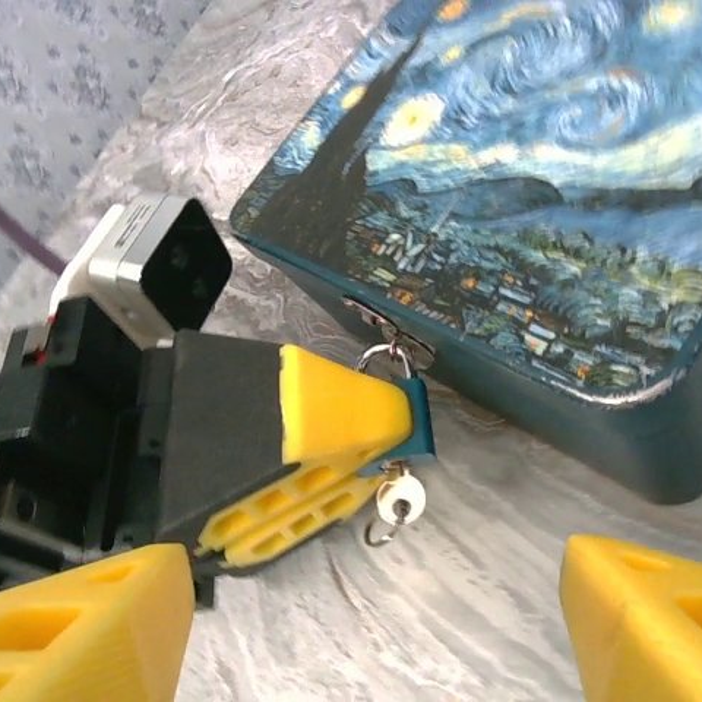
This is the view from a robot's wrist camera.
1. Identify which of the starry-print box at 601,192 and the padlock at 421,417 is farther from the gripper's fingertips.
the starry-print box
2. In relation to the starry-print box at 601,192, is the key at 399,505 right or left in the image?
left
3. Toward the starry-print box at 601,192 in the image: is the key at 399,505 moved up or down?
up
